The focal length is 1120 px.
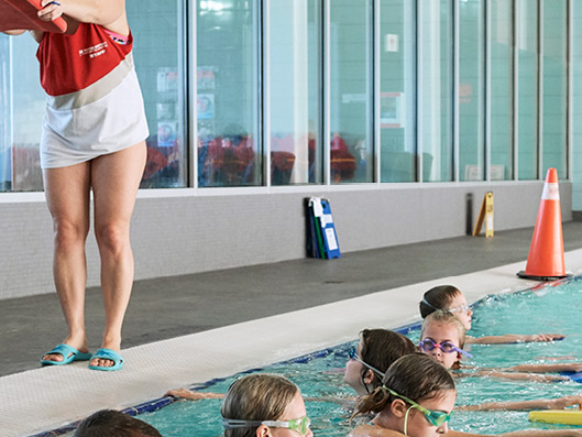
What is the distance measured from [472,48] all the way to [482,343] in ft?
33.3

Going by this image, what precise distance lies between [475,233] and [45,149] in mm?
10304

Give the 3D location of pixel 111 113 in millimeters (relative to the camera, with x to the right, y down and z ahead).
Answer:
(-683, -399, 4329)

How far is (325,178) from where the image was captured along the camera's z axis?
11.2 m

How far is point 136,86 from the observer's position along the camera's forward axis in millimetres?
4528

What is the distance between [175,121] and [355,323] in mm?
3962

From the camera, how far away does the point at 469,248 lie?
11635 millimetres

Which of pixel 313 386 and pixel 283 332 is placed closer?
pixel 313 386

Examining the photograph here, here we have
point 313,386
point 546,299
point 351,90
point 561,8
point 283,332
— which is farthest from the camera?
point 561,8

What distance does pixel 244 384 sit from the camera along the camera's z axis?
293cm

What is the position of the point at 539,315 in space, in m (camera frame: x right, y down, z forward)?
(1.42, 0.55, 6.34)

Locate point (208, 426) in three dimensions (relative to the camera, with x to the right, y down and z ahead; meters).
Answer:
(-0.25, 0.64, 3.48)

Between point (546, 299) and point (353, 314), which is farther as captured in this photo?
point (546, 299)

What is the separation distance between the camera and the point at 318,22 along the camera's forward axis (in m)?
11.2

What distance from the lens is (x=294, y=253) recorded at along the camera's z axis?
1033cm

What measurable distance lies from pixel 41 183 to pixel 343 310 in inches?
110

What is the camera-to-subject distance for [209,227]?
9103mm

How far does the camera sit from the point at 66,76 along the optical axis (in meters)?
4.31

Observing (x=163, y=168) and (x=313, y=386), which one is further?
(x=163, y=168)

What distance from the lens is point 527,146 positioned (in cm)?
1707

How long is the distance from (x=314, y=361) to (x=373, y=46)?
320 inches

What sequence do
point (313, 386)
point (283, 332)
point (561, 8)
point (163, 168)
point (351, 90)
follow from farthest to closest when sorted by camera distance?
1. point (561, 8)
2. point (351, 90)
3. point (163, 168)
4. point (283, 332)
5. point (313, 386)

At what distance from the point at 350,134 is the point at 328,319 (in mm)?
6551
